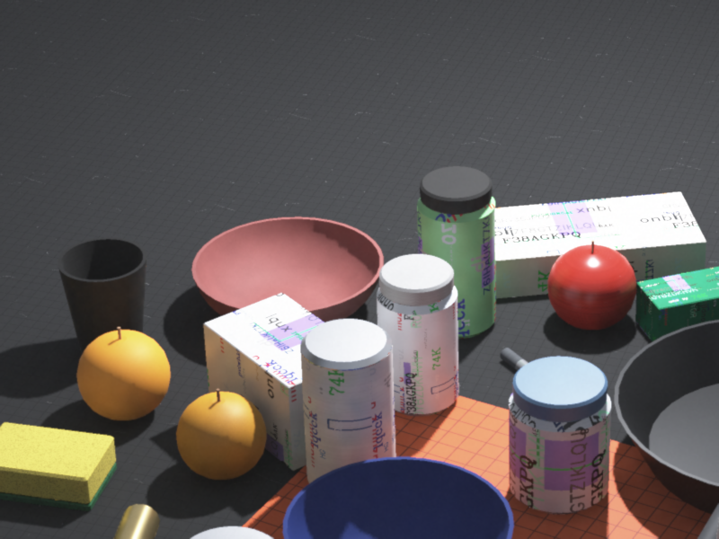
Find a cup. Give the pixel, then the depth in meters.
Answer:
[104,287], 1.812 meters

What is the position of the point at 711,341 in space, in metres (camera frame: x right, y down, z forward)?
(0.275, 0.056, 1.792)

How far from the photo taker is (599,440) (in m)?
1.633

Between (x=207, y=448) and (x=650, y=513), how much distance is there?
0.325 m

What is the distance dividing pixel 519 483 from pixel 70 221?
0.594m

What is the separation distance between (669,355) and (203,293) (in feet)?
1.250

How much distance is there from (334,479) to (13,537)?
24.0 centimetres

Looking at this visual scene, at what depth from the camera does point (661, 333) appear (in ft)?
6.054

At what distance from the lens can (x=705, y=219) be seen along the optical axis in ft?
6.674

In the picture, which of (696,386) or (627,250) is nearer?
(696,386)

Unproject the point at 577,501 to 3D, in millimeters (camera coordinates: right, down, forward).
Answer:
(156, 167, 1648)

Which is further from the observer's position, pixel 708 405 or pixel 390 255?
pixel 390 255

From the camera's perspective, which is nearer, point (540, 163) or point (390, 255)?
point (390, 255)

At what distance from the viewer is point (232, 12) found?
96.96 inches

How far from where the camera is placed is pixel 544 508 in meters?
1.651

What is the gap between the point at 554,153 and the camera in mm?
2154

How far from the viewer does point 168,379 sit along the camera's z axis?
1.778 meters

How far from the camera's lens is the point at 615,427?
1758mm
